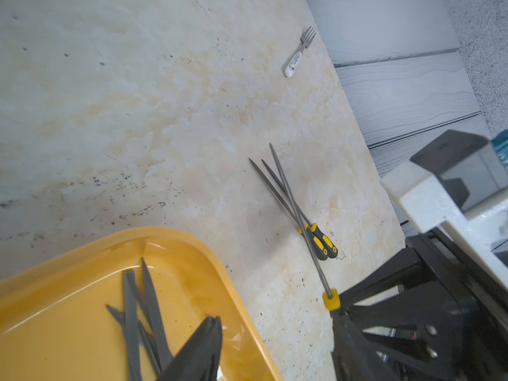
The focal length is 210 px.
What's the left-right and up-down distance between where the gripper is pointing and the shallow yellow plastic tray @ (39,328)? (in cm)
Left by 13.9 cm / down by 3.6 cm.

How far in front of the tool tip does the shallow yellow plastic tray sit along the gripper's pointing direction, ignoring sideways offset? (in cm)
~1.9 cm.

